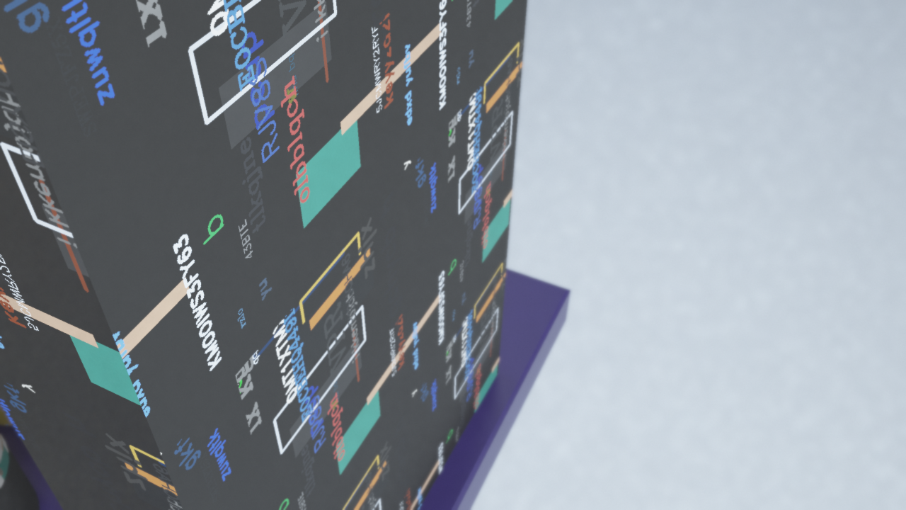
1. Please tell me whether the spot at pixel 434,481 or the spot at pixel 865,358 is farther from the camera.
The spot at pixel 865,358.
2. I want to know how far the spot at pixel 493,314 is from the camera. Answer in inches.
16 in.
3. i need the depth for the spot at pixel 145,501
Answer in inches.
8 in.
4. Judging from the image, how far is the spot at pixel 749,471 from the spot at pixel 434,481? Answer in inches.
45 in.
5. I want to know how far the spot at pixel 413,389 is from the camera. Answer in inches.
13 in.
6. What distance is the spot at pixel 106,22 from the camera at? Answer in inches.
5 in.
7. What's the depth of the spot at pixel 749,471 in this frame? Answer in inches.
55 in.
